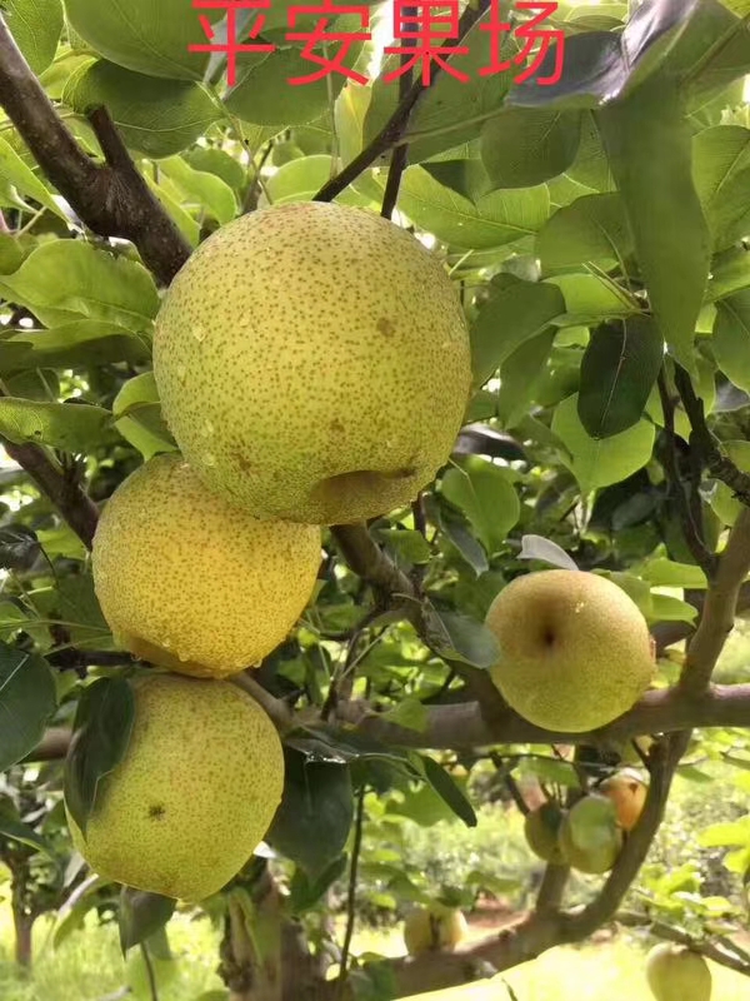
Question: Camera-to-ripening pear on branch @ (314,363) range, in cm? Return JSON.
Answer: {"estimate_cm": 48.6}

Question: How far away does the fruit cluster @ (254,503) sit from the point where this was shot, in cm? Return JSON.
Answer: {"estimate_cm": 52.6}

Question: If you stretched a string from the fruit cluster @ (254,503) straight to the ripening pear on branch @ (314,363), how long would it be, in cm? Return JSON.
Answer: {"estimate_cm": 6.2}

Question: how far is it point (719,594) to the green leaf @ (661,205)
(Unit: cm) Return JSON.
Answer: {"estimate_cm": 39.6}

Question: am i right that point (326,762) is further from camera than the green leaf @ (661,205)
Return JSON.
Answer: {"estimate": true}

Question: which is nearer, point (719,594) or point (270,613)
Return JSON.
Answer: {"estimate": "point (270,613)"}

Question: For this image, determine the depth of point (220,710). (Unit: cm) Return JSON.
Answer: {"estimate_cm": 69.1}

